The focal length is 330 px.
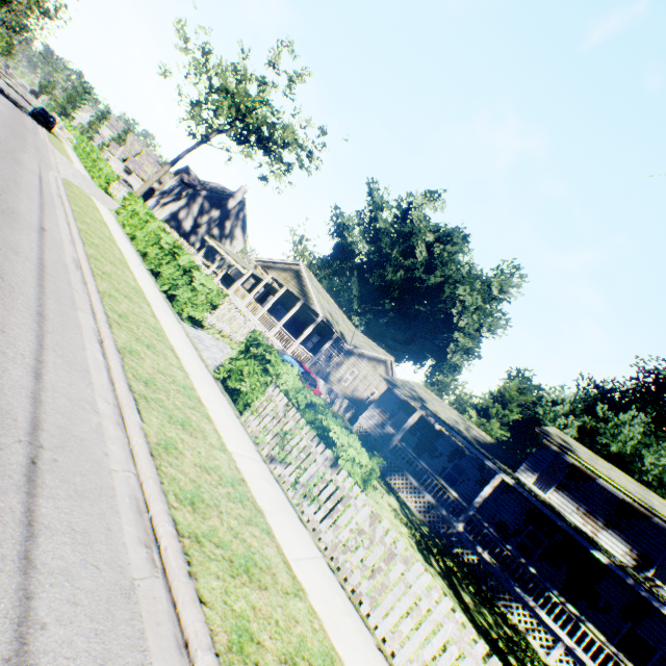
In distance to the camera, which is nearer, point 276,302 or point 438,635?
point 438,635

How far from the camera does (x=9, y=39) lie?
7262 centimetres

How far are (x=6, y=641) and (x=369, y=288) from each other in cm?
6211

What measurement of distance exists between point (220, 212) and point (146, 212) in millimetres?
29979

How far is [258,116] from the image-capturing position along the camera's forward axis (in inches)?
1475

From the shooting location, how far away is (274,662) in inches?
130

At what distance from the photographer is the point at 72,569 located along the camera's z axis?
2725 mm

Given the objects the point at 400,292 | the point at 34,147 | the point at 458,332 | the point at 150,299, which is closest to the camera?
the point at 150,299

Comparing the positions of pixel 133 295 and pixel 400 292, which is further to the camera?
pixel 400 292

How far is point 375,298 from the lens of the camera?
62406 millimetres

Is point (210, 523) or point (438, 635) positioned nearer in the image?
point (210, 523)

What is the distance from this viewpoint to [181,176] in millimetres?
48812

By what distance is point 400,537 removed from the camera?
430 inches

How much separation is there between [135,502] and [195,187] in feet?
159

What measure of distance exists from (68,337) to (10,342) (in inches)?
46.6

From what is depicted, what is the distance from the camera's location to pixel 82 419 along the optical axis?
4227 mm

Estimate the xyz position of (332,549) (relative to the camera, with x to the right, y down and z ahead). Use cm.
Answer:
(-1, 386, 592)

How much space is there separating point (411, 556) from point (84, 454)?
490 centimetres

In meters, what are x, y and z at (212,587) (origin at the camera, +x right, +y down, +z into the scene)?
(-1.26, 2.67, 3.49)

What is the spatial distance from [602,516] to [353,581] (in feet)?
62.2

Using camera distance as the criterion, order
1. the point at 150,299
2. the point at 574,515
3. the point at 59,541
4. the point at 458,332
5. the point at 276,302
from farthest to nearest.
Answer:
the point at 458,332 > the point at 276,302 > the point at 574,515 > the point at 150,299 > the point at 59,541

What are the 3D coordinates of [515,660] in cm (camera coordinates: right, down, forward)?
(528, 947, 963)

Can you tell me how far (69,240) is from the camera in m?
9.91
